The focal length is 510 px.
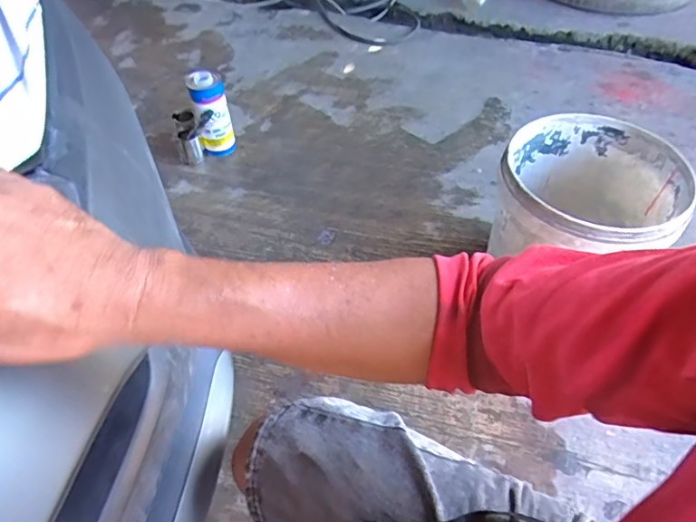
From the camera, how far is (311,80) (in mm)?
1566

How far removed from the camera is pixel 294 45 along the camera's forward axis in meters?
1.67

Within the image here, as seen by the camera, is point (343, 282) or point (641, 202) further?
point (641, 202)

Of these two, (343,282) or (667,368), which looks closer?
(667,368)

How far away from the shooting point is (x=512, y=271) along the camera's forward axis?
33.2 cm

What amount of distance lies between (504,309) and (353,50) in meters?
1.55

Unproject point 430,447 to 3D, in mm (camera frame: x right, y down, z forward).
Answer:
(92, 209, 571)

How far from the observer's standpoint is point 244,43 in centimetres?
169.1

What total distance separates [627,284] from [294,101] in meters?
1.33

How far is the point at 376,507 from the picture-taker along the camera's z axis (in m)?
0.52

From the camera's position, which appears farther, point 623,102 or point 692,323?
point 623,102

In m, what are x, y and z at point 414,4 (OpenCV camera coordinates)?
(0.260, -1.000, 1.983)

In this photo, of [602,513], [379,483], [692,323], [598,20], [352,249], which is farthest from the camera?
[598,20]

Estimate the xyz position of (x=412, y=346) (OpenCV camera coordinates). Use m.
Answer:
(0.043, 0.056, 0.335)

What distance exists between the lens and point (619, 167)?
0.97m

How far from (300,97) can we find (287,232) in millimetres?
530

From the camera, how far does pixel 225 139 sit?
1316mm

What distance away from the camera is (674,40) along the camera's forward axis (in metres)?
1.86

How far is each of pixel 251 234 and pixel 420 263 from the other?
33.26 inches

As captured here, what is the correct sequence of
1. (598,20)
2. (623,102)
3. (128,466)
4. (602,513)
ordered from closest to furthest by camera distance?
(128,466), (602,513), (623,102), (598,20)

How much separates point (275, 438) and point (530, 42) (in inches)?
63.43

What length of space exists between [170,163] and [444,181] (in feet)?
2.29

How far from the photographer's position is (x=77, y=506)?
0.37m
